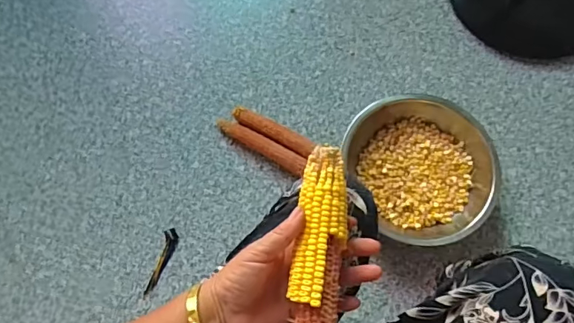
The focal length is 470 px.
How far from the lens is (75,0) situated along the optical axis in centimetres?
104.7

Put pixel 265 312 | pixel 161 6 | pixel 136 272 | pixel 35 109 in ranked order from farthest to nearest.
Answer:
pixel 161 6
pixel 35 109
pixel 136 272
pixel 265 312

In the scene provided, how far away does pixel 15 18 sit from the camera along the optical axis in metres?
1.023

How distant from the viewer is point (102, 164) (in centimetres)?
91.0

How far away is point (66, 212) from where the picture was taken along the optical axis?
878 mm

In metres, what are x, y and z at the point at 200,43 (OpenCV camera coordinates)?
(-0.184, -0.251, 1.007)

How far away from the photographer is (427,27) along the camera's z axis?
1.024 metres

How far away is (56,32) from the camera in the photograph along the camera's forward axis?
3.319 ft

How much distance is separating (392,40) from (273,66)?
0.862ft

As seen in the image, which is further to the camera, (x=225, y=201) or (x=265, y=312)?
(x=225, y=201)

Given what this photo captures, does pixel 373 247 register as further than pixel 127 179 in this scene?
No

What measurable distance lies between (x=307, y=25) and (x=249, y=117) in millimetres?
261

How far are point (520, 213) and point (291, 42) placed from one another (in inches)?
22.36

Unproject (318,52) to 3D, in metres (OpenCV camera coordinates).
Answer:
(0.067, -0.231, 1.002)

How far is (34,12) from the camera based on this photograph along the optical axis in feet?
3.386

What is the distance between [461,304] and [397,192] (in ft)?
1.425

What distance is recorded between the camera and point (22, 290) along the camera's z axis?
82.2cm

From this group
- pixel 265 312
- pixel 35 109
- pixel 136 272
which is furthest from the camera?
pixel 35 109

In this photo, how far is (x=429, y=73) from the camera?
986mm

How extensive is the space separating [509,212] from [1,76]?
1.044 metres

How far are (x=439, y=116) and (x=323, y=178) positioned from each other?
0.595 meters

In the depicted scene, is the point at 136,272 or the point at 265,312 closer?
the point at 265,312

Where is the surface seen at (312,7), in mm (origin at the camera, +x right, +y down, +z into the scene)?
(56, -337, 1038)
